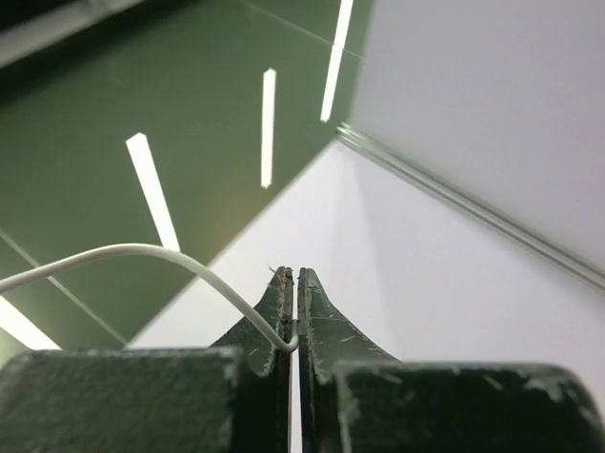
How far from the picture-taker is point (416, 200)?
35.57 inches

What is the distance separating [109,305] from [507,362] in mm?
724

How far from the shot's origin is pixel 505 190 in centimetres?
83.4

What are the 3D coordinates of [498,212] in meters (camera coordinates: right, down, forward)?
(0.418, -0.030, 0.879)

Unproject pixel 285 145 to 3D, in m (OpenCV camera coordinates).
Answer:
(-0.046, -0.214, 1.081)

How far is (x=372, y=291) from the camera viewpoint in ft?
2.537

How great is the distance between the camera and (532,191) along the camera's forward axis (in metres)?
0.800

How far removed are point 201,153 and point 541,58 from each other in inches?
29.42

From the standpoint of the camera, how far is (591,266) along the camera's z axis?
82.5cm

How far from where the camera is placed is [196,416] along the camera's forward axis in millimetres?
33

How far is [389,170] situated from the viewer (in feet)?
3.085

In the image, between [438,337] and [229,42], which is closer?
[438,337]

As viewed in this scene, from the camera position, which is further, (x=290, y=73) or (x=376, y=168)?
(x=290, y=73)

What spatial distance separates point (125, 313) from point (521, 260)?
79.0cm

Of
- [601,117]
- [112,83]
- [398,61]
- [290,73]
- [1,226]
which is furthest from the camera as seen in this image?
[290,73]

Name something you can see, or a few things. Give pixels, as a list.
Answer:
- white cable (126, 248)

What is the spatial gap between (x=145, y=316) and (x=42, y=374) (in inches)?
31.13

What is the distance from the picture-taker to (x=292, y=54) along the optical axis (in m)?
1.313
